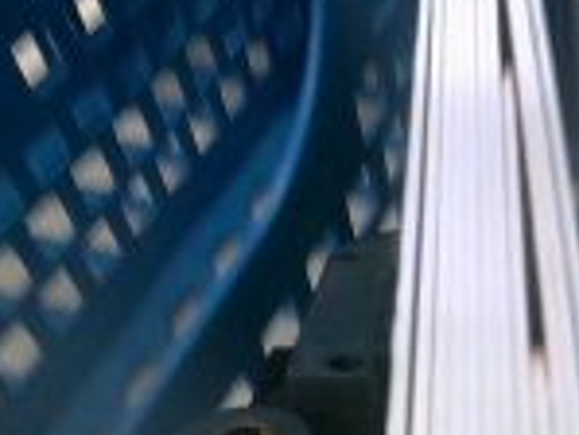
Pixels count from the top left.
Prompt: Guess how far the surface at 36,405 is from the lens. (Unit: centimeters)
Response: 22.8 cm.

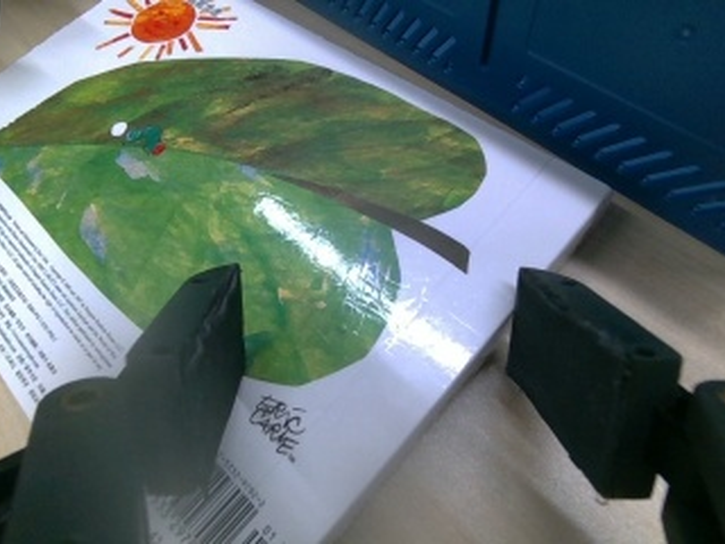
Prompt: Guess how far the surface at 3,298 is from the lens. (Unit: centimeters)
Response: 10.8 cm.

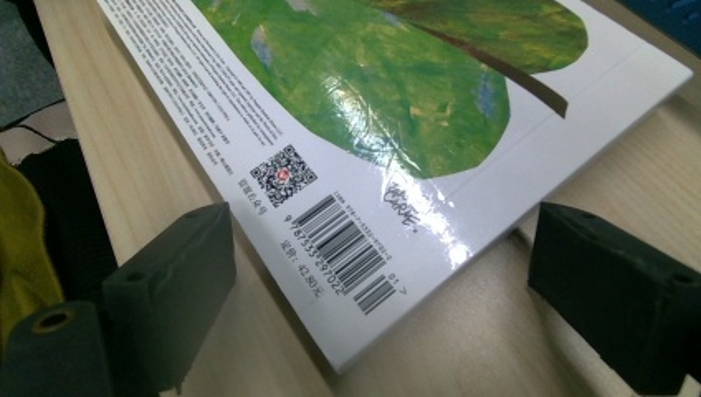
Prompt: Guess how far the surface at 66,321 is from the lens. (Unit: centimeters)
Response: 5.3 cm.

